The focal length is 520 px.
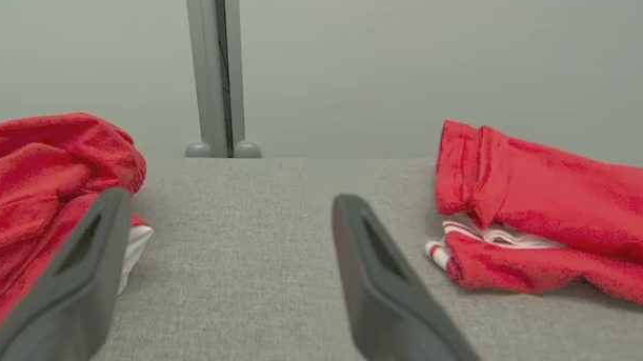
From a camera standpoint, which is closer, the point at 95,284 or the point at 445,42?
the point at 95,284

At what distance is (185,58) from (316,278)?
46.7 cm

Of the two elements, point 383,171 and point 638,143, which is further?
point 638,143

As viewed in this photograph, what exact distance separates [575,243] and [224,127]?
51.1 centimetres

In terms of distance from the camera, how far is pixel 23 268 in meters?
0.197

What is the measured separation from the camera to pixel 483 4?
637 millimetres

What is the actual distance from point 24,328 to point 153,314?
0.195 m

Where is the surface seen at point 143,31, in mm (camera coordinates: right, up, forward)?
(-230, 196, 638)

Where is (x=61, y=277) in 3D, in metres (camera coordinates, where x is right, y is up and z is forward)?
(-0.042, -0.016, 0.077)

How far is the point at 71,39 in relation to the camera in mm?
639

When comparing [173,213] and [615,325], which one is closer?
[615,325]

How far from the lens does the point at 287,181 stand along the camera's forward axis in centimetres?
39.3

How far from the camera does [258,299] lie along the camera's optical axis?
267 mm

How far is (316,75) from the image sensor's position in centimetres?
67.6

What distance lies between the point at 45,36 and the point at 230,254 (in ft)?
1.701

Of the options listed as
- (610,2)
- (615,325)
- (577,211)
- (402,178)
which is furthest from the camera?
(610,2)

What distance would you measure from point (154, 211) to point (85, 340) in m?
0.277

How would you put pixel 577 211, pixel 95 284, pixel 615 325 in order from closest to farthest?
pixel 95 284 < pixel 615 325 < pixel 577 211

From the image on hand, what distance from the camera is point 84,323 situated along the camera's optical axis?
0.248ft

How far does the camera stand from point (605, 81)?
2.249 feet

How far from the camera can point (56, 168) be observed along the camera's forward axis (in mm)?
240

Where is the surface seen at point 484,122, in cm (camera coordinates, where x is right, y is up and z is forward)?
(20.8, 7.7, 71.0)

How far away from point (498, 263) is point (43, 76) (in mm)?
638
